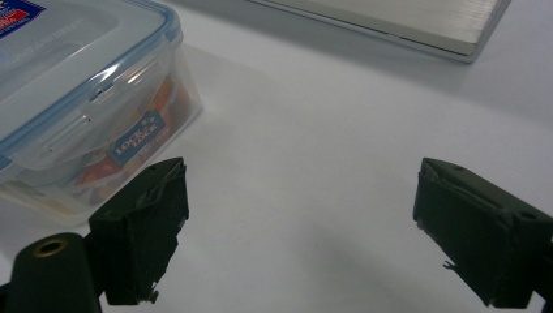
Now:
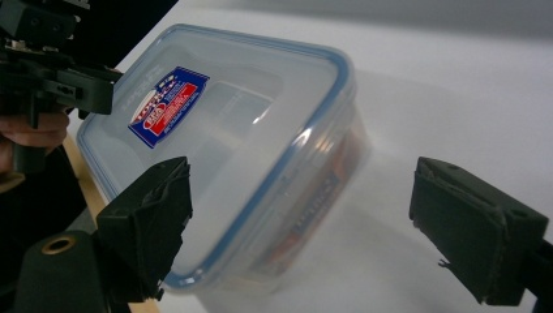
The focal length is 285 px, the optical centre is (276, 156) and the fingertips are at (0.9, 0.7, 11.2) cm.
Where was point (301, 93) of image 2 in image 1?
[129, 32]
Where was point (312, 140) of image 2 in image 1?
[126, 67]
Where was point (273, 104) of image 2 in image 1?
[101, 38]
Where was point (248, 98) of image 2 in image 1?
[82, 29]
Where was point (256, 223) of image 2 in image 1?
[58, 121]
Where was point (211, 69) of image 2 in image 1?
[50, 3]
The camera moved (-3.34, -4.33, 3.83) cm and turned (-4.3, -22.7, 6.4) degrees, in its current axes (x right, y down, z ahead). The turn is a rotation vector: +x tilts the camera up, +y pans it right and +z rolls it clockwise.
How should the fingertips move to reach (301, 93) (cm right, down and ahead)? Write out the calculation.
Same point in image 1: (129, 32)
Lens distortion: small
Corrected for the turn = (129, 32) rotated by (4.3, 22.7, -6.4) degrees = (238, 32)
Parallax in x = 238 - 301 = -63 px
Pixels from centre = 238 - 276 = -38 px
Depth = (focal length * move right - pixels from centre * move ahead) / parallax = (285 * (-3.34) - (-38) * 3.83) / (-63) = (-951.9 - (-145.54)) / (-63) = -806.36 / (-63) = 12.8 cm
Right of the camera = (x - centre x) * depth / focal length = (301 - 276) * 12.8 / 285 = 1.1 cm
Down from the camera = (y - centre y) * depth / focal length = (93 - 156) * 12.8 / 285 = -2.8 cm
Offset = (right, down, depth) - fingertips = (1.1, -2.8, 12.8) - (0.9, 0.7, 11.2) = (0.2, -3.5, 1.6) cm
If I closed now, would that point be between the fingertips? no
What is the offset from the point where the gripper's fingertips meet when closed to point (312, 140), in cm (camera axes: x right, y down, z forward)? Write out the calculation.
Same point in image 1: (126, 67)
Lens distortion: small
Corrected for the turn = (126, 67) rotated by (4.3, 22.7, -6.4) degrees = (240, 65)
Parallax in y = 65 - 140 = -75 px
Pixels from centre = 65 - 156 = -91 px
Depth = (focal length * move down - pixels from centre * move ahead) / parallax = (285 * (-4.33) - (-91) * 3.83) / (-75) = (-1234.05 - (-348.53)) / (-75) = -885.52 / (-75) = 11.8 cm
Right of the camera = (x - centre x) * depth / focal length = (312 - 276) * 11.8 / 285 = 1.5 cm
Down from the camera = (y - centre y) * depth / focal length = (140 - 156) * 11.8 / 285 = -0.7 cm
Offset = (right, down, depth) - fingertips = (1.5, -0.7, 11.8) - (0.9, 0.7, 11.2) = (0.6, -1.4, 0.6) cm
If I closed now, would that point be between the fingertips? maybe
